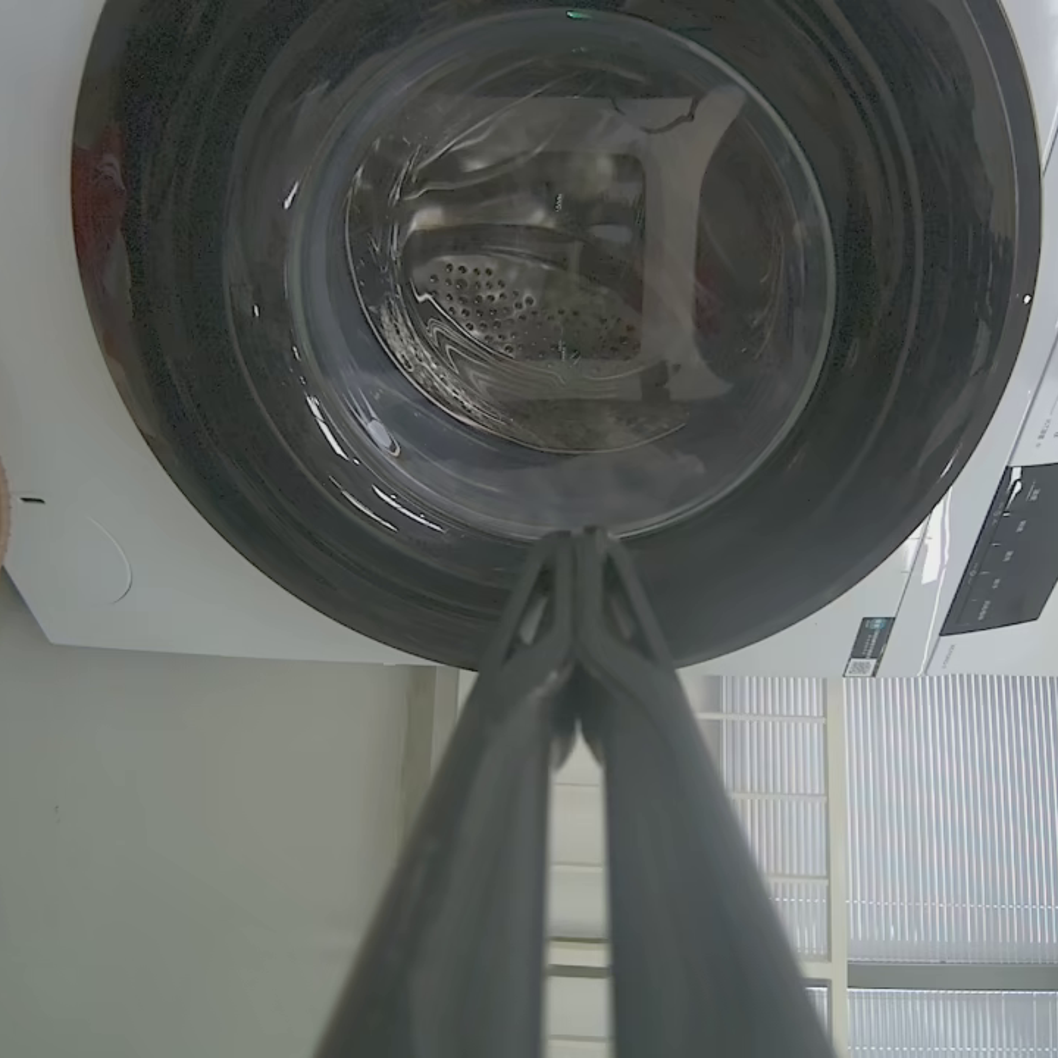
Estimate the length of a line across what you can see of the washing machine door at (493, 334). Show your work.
Real size ≈ 49.0 cm
Opposite edges: (97, 334), (1021, 334)
Apparent size = 1021 - 97 = 924 px
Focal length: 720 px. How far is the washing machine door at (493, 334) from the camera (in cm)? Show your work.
Distance = focal length · real size / apparent size = 720 · 49.0 / 924 = 38.2 cm
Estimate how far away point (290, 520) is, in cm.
45.2
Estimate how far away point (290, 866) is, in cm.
112.8
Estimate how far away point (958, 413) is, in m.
0.385
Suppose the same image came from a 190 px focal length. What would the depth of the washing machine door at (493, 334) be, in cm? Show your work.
Distance = focal length · real size / apparent size = 190 · 49.0 / 924 = 10.1 cm
